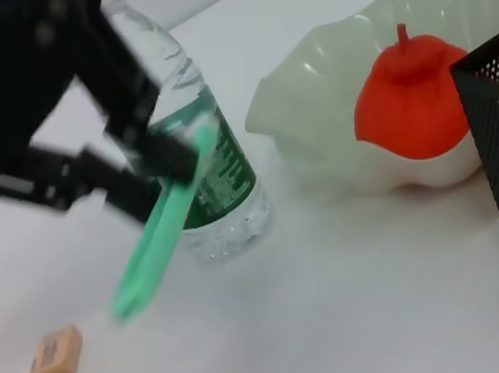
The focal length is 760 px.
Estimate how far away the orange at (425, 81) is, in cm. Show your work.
Physical span ≈ 6.9 cm
Opposite edges: (397, 155), (442, 40)
Span in the image = √((442 - 397)² + (155 - 40)²) = 123 px
Distance = focal length · physical span / span in the image = 760 · 6.9 / 123 = 42.6 cm
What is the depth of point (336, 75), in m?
0.531
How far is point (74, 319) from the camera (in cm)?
45.9
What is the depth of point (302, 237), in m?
0.438
